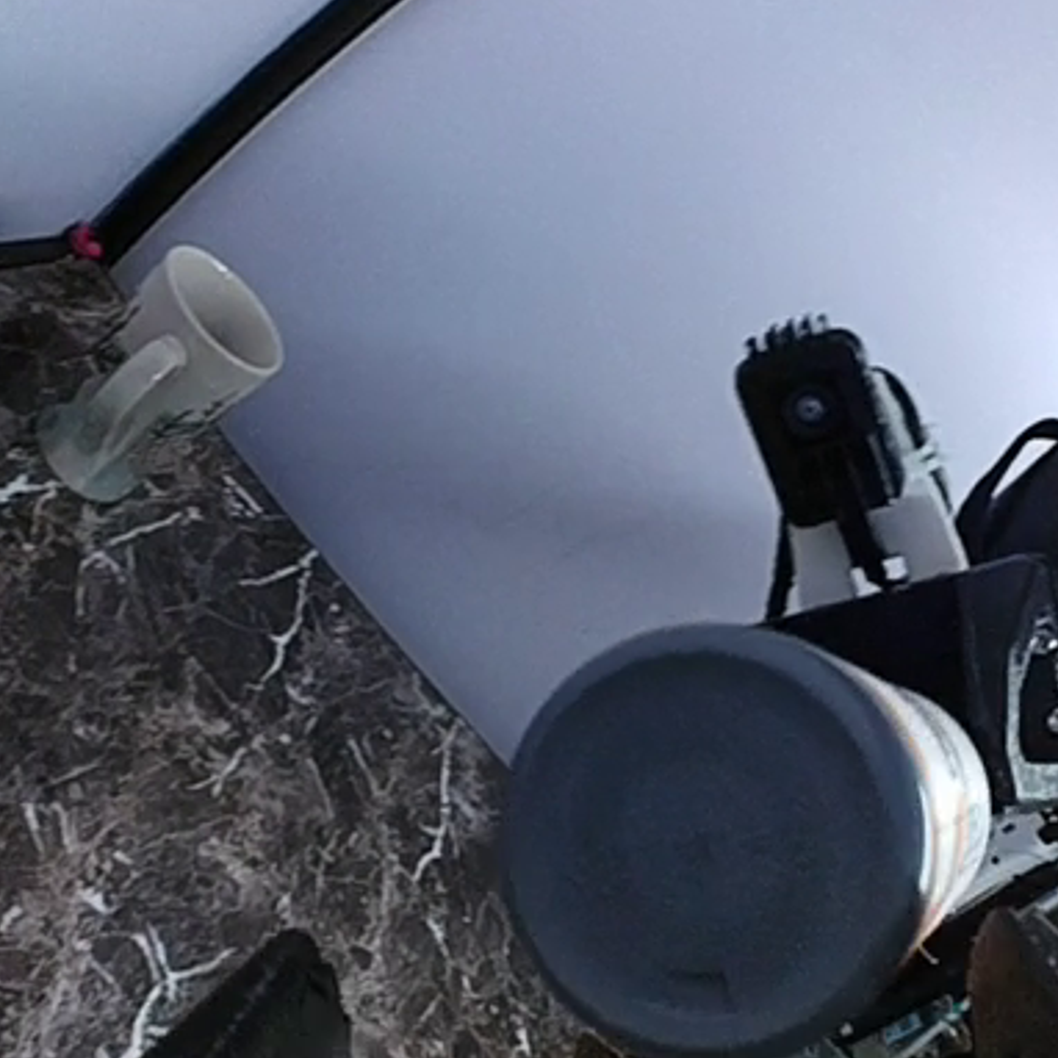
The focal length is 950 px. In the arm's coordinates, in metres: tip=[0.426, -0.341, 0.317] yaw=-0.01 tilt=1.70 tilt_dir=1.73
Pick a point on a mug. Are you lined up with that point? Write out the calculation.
Mug: pixel (200, 344)
Going straight down, the gripper lands at: (663, 979)
Offset right in the picture ≈ -0.180 m
Offset up in the picture ≈ 0.372 m
Picture right, in the arm's axes = (cos(yaw), sin(yaw)) = (cos(-0.01), sin(-0.01)) = (1.000, -0.010)
Picture up, in the arm's axes = (-sin(yaw), cos(yaw)) = (0.010, 1.000)
Move = offset right * picture right + offset up * picture up = -0.180 * (1.000, -0.010) + 0.372 * (0.010, 1.000) = (-0.176, 0.374) m
New position = tip + move = (0.426, -0.341) + (-0.176, 0.374) = (0.250, 0.033) m
Distance to move = sqrt((-0.176)^2 + 0.374^2) = 0.413 m
Lined up (within 0.02 m)? 0.413 >= 0.02, so no
